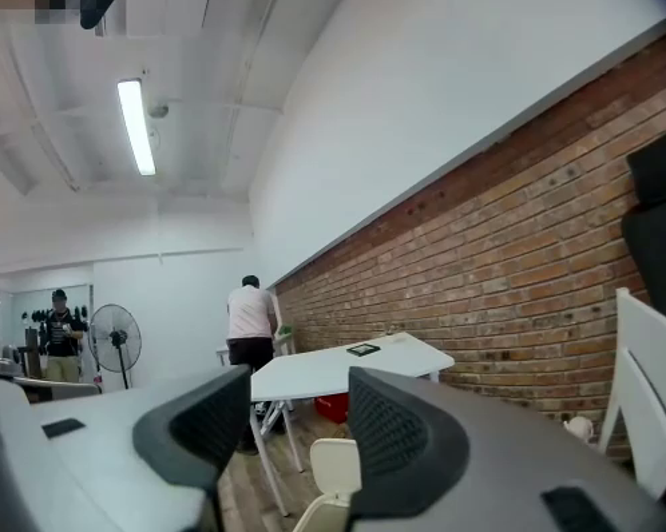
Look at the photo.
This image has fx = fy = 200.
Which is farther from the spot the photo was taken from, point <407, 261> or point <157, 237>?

Probably point <157, 237>.

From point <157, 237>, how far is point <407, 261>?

Best guess: 3150 mm.

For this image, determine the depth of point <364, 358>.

Depth: 807 mm.

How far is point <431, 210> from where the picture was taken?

That's 955 mm.

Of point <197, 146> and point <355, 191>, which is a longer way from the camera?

Point <197, 146> sits farther back.

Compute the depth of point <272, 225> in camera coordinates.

Somewhere near 2364 mm.

